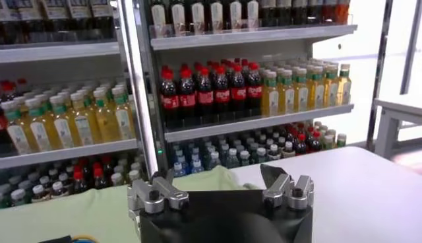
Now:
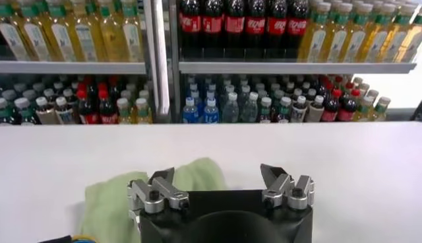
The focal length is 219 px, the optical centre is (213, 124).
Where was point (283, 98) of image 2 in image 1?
[258, 149]
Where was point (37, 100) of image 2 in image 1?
[34, 189]
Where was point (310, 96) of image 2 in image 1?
[281, 143]
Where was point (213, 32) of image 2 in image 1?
[190, 106]
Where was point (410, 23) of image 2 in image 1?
[338, 76]
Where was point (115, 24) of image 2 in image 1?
[108, 111]
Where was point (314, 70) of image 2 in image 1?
[281, 121]
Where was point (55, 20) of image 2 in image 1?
[58, 116]
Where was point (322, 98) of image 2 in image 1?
[290, 143]
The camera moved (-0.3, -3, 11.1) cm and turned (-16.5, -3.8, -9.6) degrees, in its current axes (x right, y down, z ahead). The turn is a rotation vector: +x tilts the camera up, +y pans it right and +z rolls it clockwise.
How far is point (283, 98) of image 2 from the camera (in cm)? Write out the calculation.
In image 1: (258, 149)
Lens distortion: small
Without the rotation = (258, 149) rotated by (16.5, 3.8, 9.6) degrees = (274, 94)
Disparity in x = 274 - 283 = -9 px, too small to triangulate
Estimated depth ~ 85.9 cm
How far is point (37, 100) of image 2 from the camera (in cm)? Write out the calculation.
In image 1: (34, 189)
Lens distortion: small
Without the rotation = (34, 189) rotated by (16.5, 3.8, 9.6) degrees = (58, 96)
Disparity in x = 58 - 37 = 21 px
Pixels from centre = 58 - 213 = -155 px
Depth = (focal length * move right - pixels from centre * move ahead) / disparity = (219 * (-0.3) - (-155) * 11.1) / 21 = (-65.7 - (-1720.5)) / 21 = 1654.8 / 21 = 78.8 cm
